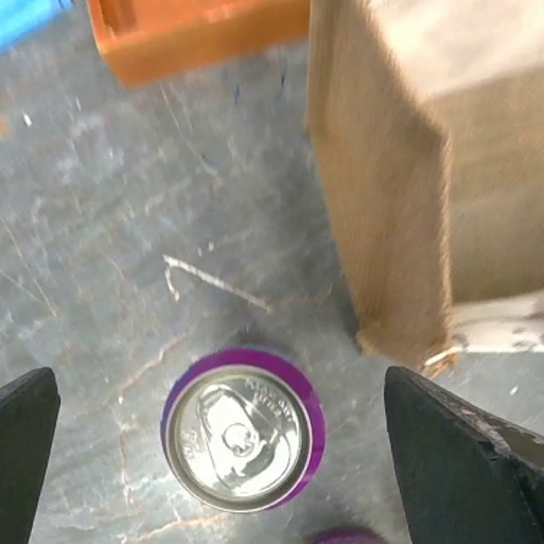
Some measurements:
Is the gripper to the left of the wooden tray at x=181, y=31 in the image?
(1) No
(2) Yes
1
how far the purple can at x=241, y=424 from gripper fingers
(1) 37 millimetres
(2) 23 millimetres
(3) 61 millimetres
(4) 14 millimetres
3
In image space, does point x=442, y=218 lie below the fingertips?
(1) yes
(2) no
2
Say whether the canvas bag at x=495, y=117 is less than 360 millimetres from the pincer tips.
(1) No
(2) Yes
2
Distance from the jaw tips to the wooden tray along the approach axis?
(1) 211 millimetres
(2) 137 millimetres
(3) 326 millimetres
1
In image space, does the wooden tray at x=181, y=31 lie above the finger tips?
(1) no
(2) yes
2
